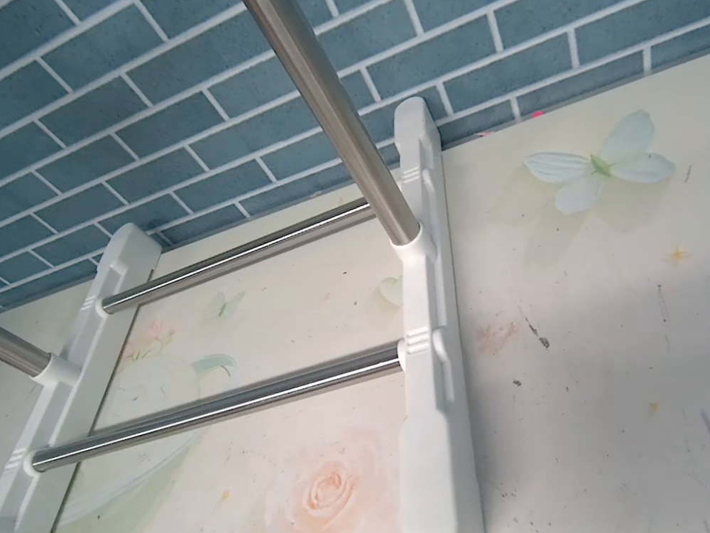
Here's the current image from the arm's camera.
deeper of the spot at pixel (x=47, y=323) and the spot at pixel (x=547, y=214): the spot at pixel (x=47, y=323)
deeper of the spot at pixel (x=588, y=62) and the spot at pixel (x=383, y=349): the spot at pixel (x=588, y=62)
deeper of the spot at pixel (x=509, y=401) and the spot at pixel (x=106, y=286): the spot at pixel (x=106, y=286)
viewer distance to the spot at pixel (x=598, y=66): 42.9 cm
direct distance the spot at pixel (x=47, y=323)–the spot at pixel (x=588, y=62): 70.0 cm
